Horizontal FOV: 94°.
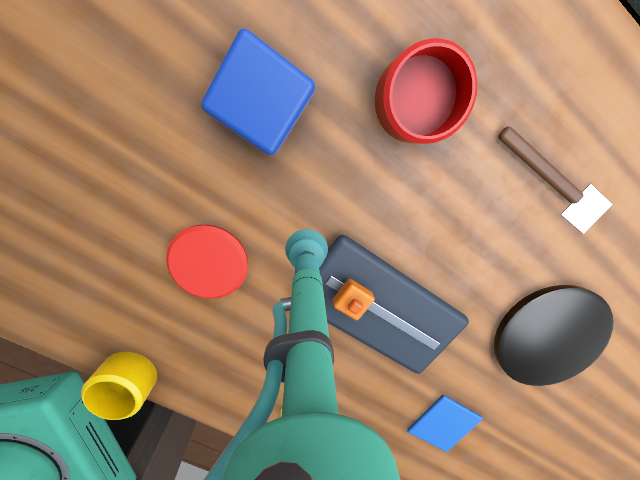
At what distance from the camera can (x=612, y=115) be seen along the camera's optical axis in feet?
1.21

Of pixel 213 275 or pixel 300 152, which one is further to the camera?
pixel 213 275

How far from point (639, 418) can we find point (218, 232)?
2.658 feet

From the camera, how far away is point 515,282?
439 mm

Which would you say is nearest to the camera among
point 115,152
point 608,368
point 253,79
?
point 253,79

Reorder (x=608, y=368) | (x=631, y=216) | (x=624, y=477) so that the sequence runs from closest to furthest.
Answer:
1. (x=631, y=216)
2. (x=608, y=368)
3. (x=624, y=477)

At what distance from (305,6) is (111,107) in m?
0.24

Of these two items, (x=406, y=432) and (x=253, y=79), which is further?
(x=406, y=432)

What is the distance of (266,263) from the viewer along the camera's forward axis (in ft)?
1.34

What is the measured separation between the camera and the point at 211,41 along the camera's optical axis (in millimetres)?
320

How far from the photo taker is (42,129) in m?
0.34

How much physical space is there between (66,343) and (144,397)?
0.457ft

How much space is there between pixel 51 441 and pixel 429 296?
0.66 meters

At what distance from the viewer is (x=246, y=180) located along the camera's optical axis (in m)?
0.37

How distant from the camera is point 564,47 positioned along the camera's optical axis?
1.119 feet

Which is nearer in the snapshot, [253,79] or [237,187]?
[253,79]

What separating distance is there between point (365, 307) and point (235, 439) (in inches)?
12.05

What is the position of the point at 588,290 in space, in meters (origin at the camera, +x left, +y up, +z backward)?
(-0.391, -0.073, -0.434)

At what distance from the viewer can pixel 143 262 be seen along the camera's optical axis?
39.7cm

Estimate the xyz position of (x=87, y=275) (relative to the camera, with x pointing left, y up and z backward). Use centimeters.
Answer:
(31.1, -4.8, -39.9)

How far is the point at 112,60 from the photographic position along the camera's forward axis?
0.32 meters

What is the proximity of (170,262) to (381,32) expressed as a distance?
1.221ft

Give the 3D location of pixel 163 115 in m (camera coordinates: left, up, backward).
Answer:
(0.179, 0.143, -0.341)
